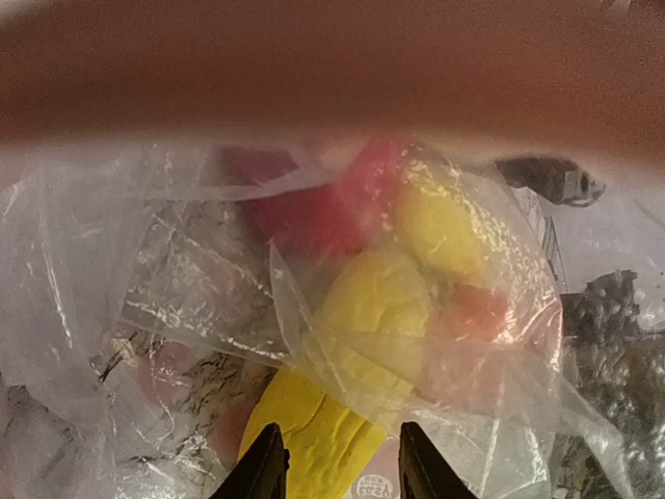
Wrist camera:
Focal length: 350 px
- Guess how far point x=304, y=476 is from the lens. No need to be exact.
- 11 cm.
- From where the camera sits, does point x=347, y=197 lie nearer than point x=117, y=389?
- No.
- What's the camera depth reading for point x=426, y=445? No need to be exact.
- 8 cm.
